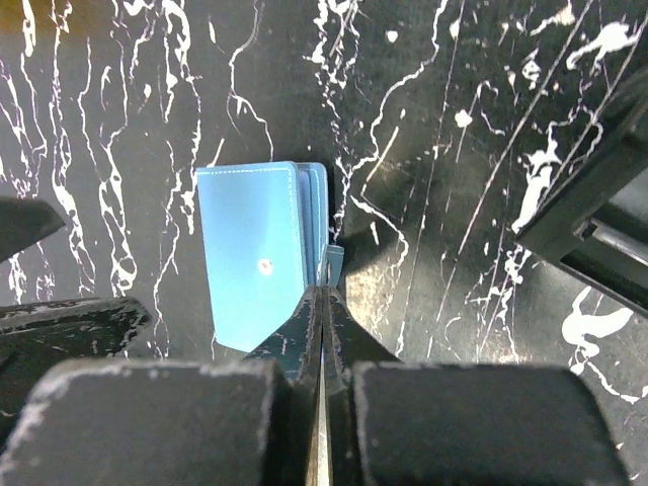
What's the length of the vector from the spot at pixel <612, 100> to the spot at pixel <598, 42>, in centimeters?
approx. 2.2 centimeters
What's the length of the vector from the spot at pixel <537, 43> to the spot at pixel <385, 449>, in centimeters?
approx. 17.2 centimeters
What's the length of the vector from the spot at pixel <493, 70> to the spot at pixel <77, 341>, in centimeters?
approx. 17.5 centimeters
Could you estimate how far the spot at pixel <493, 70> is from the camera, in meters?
approx. 0.160 meters
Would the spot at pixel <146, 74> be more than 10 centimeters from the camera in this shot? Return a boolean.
true
